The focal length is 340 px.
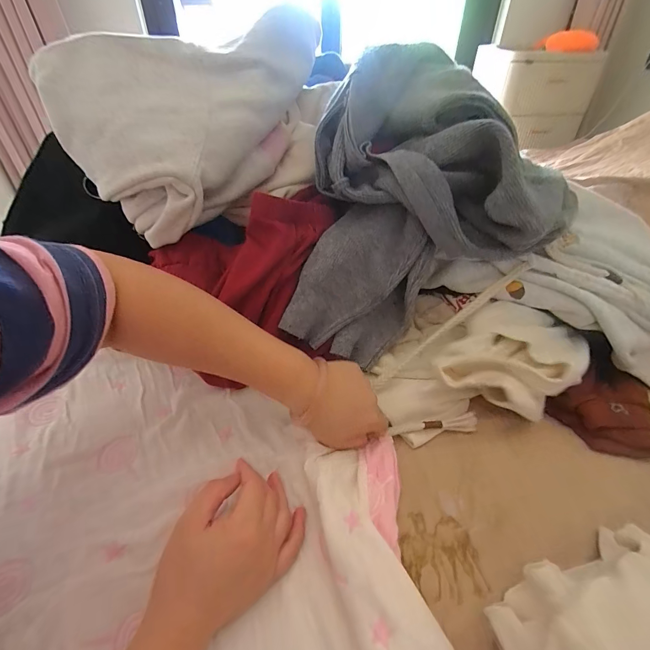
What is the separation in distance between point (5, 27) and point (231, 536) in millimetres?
1582

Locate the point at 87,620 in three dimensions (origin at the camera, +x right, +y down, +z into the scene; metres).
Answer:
(-0.174, 0.217, 0.253)

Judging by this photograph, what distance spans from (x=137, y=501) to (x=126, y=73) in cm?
45.1

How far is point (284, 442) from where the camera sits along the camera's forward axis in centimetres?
37.3

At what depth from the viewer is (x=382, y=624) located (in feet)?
0.788

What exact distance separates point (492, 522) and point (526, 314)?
0.239 metres

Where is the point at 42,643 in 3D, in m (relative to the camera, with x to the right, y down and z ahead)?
(-0.198, 0.224, 0.241)

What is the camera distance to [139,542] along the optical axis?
0.294 metres

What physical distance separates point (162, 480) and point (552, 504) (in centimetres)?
37.7

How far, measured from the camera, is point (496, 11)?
4.783 feet

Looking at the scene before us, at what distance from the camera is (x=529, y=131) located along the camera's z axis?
55.79 inches

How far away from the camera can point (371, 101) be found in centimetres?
41.9

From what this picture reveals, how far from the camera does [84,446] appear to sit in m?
0.361

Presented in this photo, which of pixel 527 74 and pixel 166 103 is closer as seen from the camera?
pixel 166 103

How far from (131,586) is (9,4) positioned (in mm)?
1600

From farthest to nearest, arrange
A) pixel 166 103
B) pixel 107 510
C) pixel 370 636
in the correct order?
pixel 166 103, pixel 107 510, pixel 370 636

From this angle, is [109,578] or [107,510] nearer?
[109,578]

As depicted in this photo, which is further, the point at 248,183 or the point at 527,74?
the point at 527,74

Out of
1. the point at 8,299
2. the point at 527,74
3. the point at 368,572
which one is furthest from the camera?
the point at 527,74

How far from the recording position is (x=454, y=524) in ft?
1.031

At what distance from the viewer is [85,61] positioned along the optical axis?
39.1 centimetres

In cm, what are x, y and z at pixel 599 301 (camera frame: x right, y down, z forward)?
(31.9, -2.7, 40.0)

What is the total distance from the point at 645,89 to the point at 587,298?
5.286 ft
